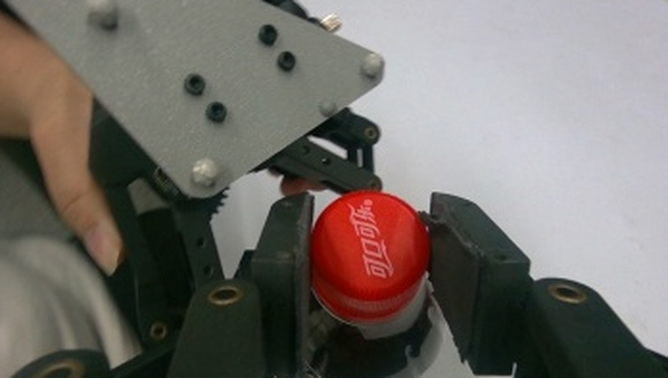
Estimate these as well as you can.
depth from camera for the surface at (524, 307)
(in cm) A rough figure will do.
Close to 7 cm.
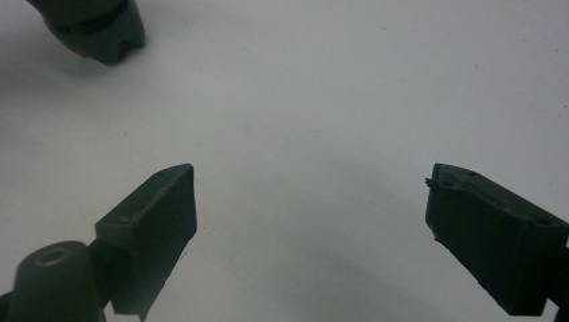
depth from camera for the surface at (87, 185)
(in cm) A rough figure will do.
Close to 18 cm.
